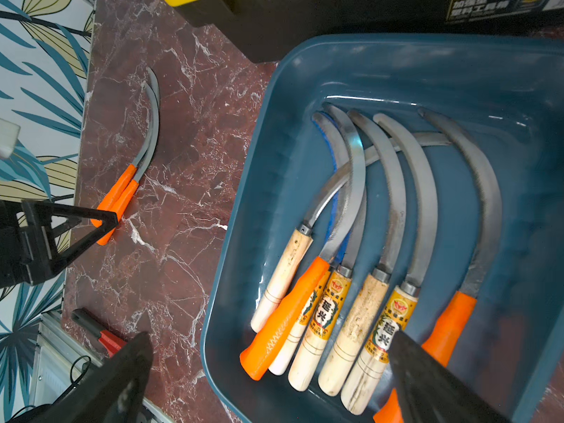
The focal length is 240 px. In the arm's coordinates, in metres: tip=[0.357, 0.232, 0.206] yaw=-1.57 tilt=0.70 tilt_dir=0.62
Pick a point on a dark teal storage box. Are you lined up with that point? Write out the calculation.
Dark teal storage box: pixel (412, 58)
Where the gripper would land if it went straight down: (340, 275)
Error right in the image ≈ 0.065 m
Error up in the image ≈ 0.171 m
Image right, in the arm's axes = (cos(yaw), sin(yaw)) = (cos(-1.57), sin(-1.57)) = (0.001, -1.000)
Image up, in the arm's axes = (-sin(yaw), cos(yaw)) = (1.000, 0.001)
Move = error right × image right + error up × image up = 0.065 × (0.001, -1.000) + 0.171 × (1.000, 0.001) = (0.171, -0.065) m
New position = tip + move = (0.357, 0.232) + (0.171, -0.065) = (0.528, 0.167) m
Length of the move = √(0.171² + (-0.065)²) = 0.183 m
Lined up (within 0.02 m)? 0.183 ≥ 0.02, so no
